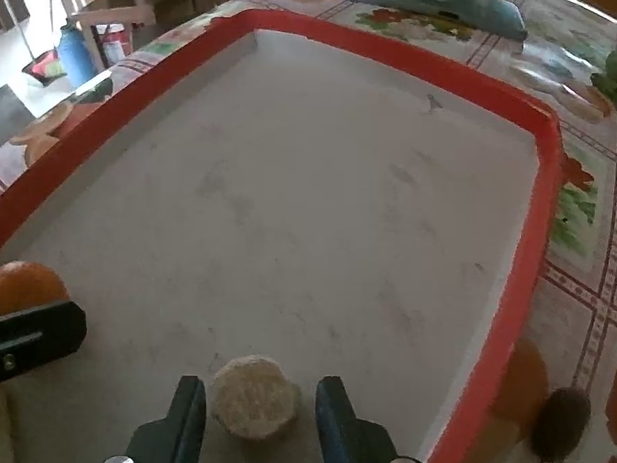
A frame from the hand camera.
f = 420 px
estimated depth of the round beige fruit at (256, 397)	11.0 cm
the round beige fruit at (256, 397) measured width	2.2 cm
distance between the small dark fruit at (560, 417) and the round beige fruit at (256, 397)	10.3 cm
